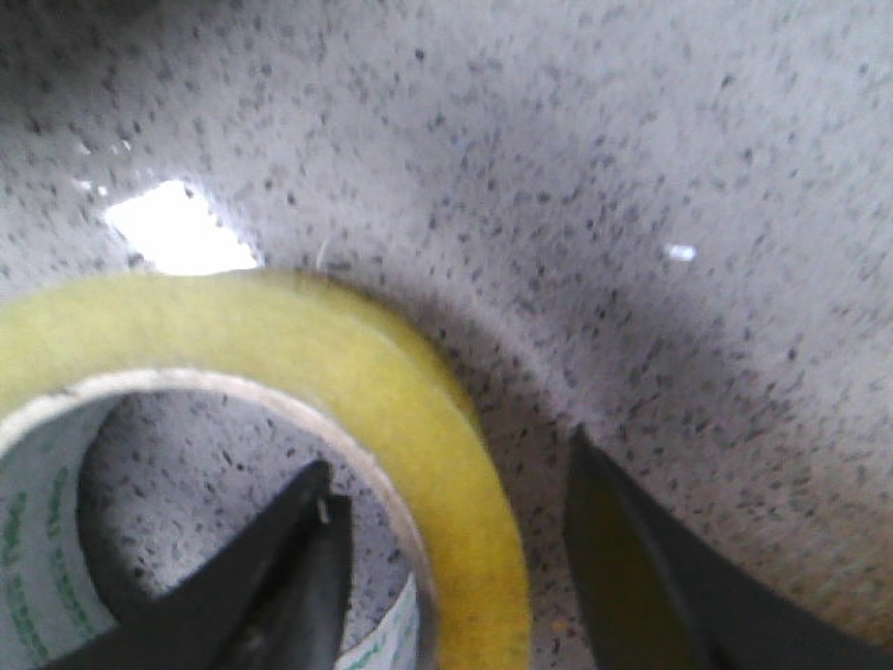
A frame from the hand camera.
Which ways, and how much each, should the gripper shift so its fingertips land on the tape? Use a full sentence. The move that takes the tool tip to the tape, in its own frame, is 24 mm to the left, 31 mm up and 3 mm back.
